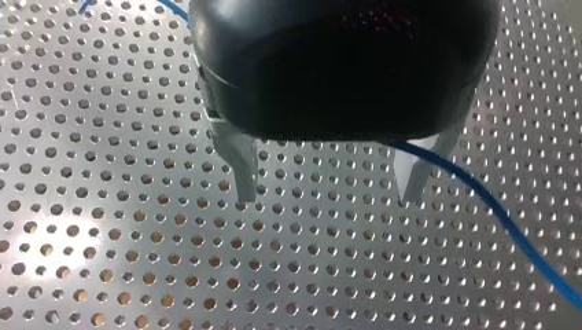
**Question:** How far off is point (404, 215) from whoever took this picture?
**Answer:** 326 mm or so.

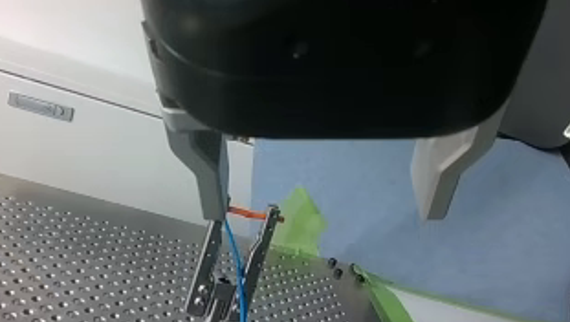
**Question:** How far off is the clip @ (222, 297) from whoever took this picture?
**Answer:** 275 mm or so.

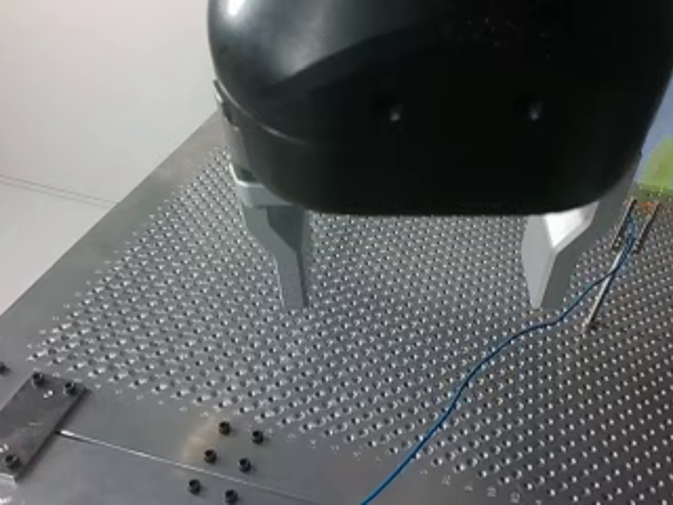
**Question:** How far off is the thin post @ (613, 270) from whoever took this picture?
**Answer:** 662 mm or so.

